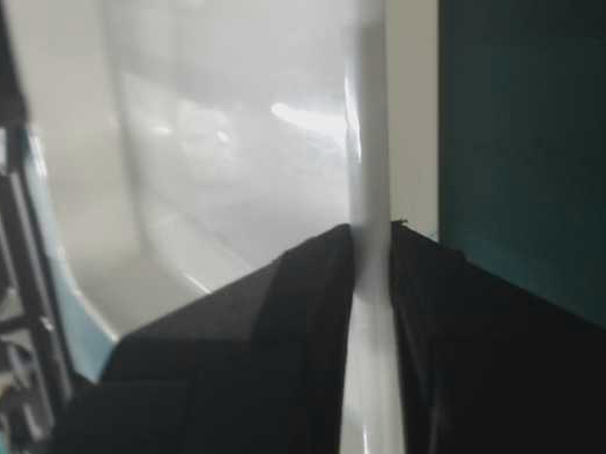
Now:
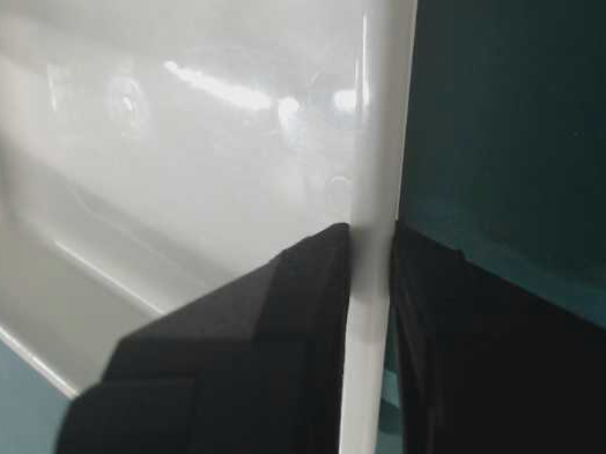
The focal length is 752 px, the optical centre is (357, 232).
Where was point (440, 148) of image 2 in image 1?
[518, 44]
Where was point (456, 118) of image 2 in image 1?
[532, 4]
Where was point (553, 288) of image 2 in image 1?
out of view
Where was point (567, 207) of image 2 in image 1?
out of view
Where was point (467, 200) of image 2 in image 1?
[549, 102]
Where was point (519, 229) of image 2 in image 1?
out of view
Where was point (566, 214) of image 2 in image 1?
out of view
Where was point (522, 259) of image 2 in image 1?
out of view
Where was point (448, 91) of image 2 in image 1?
out of view
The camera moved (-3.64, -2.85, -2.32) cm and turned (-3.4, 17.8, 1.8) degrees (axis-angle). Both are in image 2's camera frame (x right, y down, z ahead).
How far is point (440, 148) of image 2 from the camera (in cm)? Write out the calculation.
In image 1: (518, 44)
Lens distortion: small
Without the rotation = (518, 44) rotated by (3.4, -17.8, -1.8) degrees = (276, -2)
Shift in x = 276 - 440 = -164 px
Pixels from centre = 276 - 357 = -81 px
Depth = (focal length · move right - pixels from centre · move ahead) / shift = (752 · (-3.64) - (-81) · (-2.32)) / (-164) = (-2737.28 - 187.92) / (-164) = -2925.2 / (-164) = 17.8 cm
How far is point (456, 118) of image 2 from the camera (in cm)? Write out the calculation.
In image 1: (532, 4)
Lens distortion: small
Without the rotation = (532, 4) rotated by (3.4, -17.8, -1.8) degrees = (288, -42)
Shift in x = 288 - 456 = -168 px
Pixels from centre = 288 - 357 = -69 px
Depth = (focal length · move right - pixels from centre · move ahead) / shift = (752 · (-3.64) - (-69) · (-2.32)) / (-168) = (-2737.28 - 160.08) / (-168) = -2897.36 / (-168) = 17.2 cm
